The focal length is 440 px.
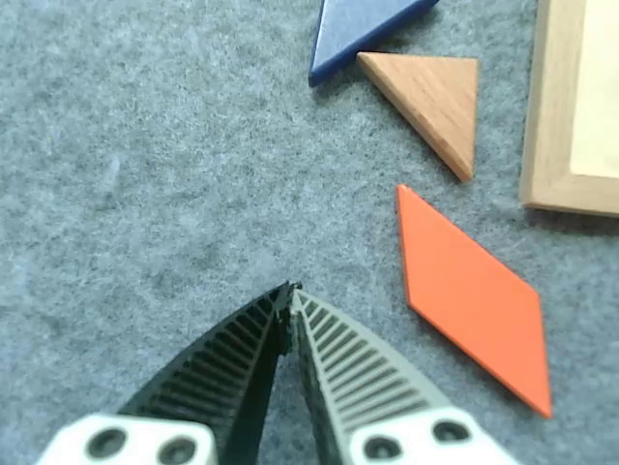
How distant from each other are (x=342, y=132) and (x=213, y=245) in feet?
0.173

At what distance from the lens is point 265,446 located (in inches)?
5.08

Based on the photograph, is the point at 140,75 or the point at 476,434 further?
the point at 140,75

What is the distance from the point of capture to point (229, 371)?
0.305 ft

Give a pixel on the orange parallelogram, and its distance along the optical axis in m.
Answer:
(471,302), 0.120 m

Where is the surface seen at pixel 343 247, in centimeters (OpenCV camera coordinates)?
(1.0, 0.4, 13.2)

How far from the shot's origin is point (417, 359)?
12.9cm

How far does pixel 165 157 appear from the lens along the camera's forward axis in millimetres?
136

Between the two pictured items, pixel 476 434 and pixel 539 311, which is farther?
pixel 539 311

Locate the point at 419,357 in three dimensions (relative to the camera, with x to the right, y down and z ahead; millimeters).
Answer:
(32, 37, 129)

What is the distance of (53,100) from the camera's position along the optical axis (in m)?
0.139

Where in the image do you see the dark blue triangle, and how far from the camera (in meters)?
[363, 29], 0.125 meters

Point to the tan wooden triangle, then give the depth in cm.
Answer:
(432,101), 12.3 cm

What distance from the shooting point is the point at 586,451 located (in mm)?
125

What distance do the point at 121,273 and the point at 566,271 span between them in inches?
5.24

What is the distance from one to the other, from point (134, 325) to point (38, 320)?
3.0 centimetres

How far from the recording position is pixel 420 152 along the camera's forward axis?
132mm

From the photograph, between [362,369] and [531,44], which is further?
[531,44]

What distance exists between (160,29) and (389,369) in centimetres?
12.2

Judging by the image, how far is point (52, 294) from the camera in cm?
13.5
